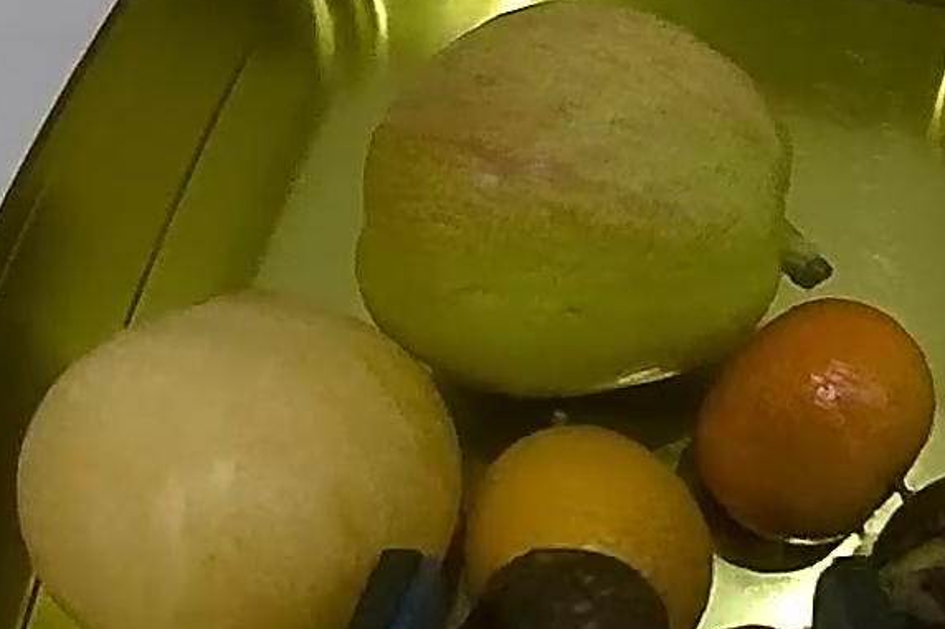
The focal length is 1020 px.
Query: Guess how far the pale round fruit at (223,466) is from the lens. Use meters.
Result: About 0.115 meters.
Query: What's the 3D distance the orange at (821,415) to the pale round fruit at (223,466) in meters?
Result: About 0.080 meters.
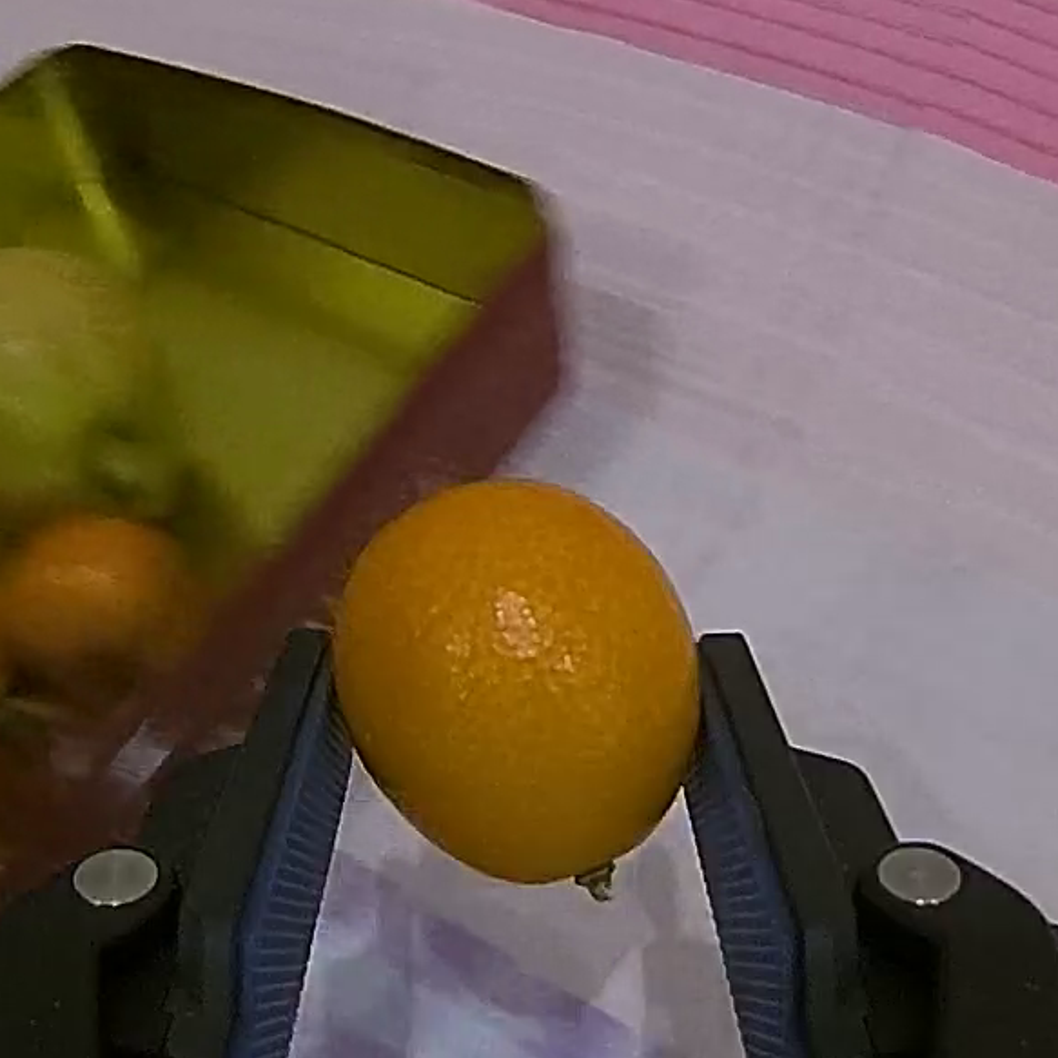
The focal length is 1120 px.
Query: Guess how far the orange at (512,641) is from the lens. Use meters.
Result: About 0.099 meters.
